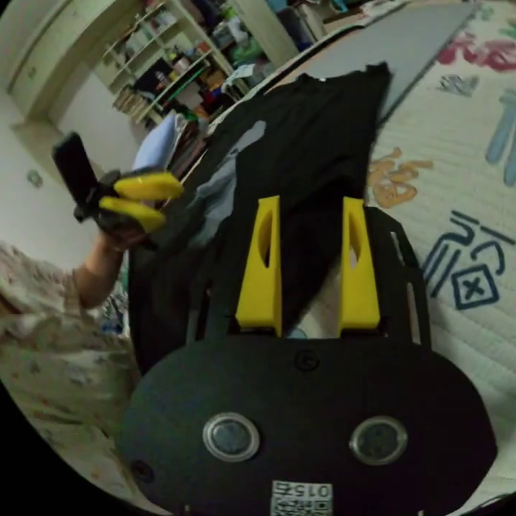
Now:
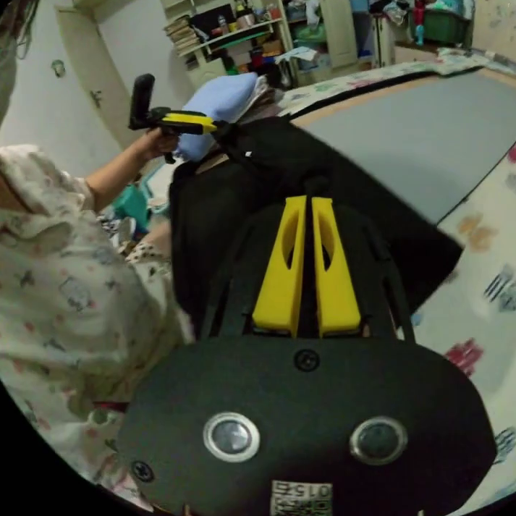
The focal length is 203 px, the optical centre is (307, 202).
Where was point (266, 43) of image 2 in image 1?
[209, 77]
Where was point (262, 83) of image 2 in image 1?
[181, 120]
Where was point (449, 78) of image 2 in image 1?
[372, 24]
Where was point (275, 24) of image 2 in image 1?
[209, 57]
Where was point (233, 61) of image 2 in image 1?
[187, 107]
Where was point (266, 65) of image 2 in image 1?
[218, 97]
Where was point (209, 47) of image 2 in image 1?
[159, 104]
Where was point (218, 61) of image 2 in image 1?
[173, 112]
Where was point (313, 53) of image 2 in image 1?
[252, 66]
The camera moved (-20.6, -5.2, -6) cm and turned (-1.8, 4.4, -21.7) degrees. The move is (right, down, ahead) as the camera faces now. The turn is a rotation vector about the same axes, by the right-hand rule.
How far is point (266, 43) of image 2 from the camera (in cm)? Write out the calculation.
Match in image 1: (209, 77)
Lens distortion: too large to triangulate
Depth by eye ≈ 209.1 cm
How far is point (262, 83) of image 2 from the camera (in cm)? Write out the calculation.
Match in image 1: (181, 120)
Lens distortion: too large to triangulate
Depth by eye ≈ 65.6 cm
